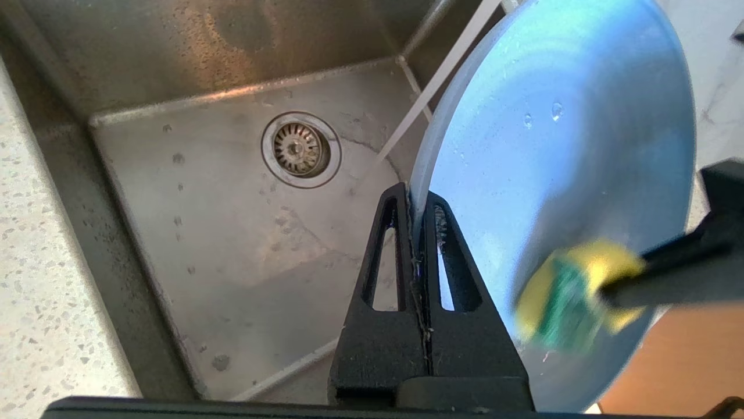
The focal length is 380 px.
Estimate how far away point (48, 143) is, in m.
0.274
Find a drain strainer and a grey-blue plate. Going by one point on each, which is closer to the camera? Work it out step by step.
Drain strainer: pixel (300, 149), depth ≈ 54.7 cm
Grey-blue plate: pixel (556, 157), depth ≈ 20.3 cm
Comparison: 20.3 < 54.7
Answer: grey-blue plate
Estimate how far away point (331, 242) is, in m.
0.529
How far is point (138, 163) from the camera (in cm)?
45.4
